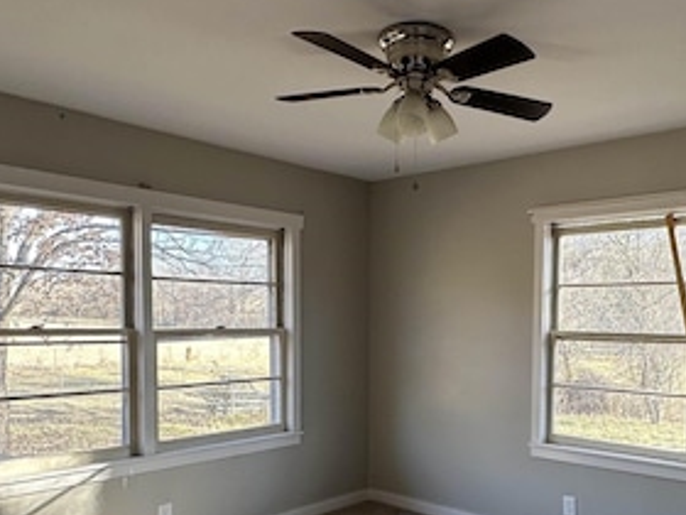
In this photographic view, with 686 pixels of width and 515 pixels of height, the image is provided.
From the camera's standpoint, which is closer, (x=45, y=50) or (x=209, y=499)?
(x=45, y=50)

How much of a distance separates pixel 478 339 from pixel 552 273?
679 millimetres

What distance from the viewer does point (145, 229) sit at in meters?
4.09

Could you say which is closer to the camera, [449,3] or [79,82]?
[449,3]

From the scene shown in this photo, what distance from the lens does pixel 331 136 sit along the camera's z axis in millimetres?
4116

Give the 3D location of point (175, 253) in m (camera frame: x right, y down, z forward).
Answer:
(-0.94, 0.01, 4.32)

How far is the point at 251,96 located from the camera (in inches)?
139

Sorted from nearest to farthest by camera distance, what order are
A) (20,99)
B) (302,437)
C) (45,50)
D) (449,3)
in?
(449,3) < (45,50) < (20,99) < (302,437)

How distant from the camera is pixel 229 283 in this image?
15.0 ft

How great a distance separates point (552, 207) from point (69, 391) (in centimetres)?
290

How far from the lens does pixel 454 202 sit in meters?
4.72

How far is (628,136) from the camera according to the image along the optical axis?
150 inches

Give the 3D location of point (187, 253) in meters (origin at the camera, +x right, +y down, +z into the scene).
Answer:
(-0.89, 0.01, 4.38)

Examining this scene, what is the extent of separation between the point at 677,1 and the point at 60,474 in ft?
11.6

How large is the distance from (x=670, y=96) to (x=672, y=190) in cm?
64

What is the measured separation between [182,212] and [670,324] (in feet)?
9.42

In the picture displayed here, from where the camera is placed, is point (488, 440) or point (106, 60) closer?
point (106, 60)

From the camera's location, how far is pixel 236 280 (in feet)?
15.1

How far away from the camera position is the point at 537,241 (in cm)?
419

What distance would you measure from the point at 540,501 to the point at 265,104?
2804 mm

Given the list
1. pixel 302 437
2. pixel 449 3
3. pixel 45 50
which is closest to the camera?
pixel 449 3

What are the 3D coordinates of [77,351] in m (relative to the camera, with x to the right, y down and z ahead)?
(-1.36, 0.53, 3.87)

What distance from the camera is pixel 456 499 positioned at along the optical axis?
14.9 ft
